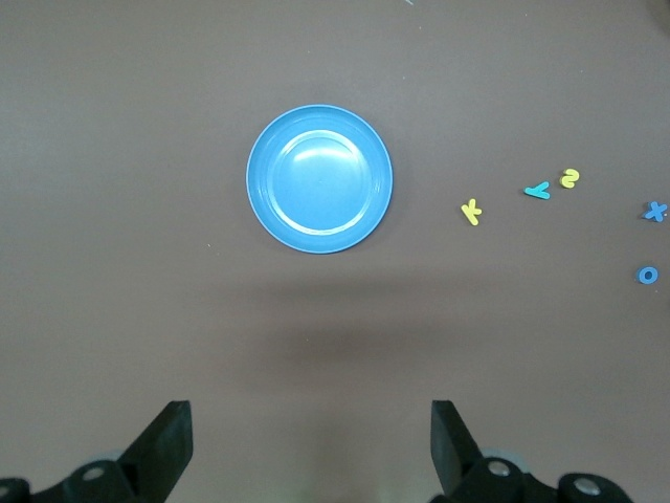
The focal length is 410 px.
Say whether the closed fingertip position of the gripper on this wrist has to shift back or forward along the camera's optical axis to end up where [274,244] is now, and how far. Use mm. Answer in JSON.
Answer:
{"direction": "forward", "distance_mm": 423}

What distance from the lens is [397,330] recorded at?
1.965 ft

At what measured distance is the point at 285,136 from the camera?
553 mm

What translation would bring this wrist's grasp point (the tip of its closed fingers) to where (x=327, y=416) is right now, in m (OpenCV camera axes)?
(-0.007, 0.186, 0.463)

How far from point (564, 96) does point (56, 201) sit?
0.733 m

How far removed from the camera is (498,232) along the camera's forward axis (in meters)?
0.568

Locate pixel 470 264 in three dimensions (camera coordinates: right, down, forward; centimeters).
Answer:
(18.9, 1.2, 57.8)

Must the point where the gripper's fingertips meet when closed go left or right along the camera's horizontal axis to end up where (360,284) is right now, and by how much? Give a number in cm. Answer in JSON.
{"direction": "right", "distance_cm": 4.3}

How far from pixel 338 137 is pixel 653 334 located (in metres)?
0.532

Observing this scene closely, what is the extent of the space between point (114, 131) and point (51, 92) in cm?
10.2

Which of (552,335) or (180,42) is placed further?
(552,335)

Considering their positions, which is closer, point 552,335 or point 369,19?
point 369,19

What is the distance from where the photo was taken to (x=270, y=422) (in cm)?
63.4

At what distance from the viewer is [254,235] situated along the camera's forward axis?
0.587 meters

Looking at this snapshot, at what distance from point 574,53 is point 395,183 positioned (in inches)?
11.19

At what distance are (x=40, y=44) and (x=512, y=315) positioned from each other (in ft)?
2.515

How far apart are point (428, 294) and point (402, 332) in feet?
0.223

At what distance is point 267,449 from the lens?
2.108 ft

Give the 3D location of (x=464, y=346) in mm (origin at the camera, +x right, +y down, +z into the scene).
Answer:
(186, 133, 597)

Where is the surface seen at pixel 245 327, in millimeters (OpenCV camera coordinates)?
(-140, 107, 611)

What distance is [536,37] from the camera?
0.524 metres

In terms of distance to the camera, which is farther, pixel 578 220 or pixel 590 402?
pixel 590 402

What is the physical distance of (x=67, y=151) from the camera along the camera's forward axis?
22.88 inches

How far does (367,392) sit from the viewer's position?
0.617m

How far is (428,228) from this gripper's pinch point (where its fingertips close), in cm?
44.3
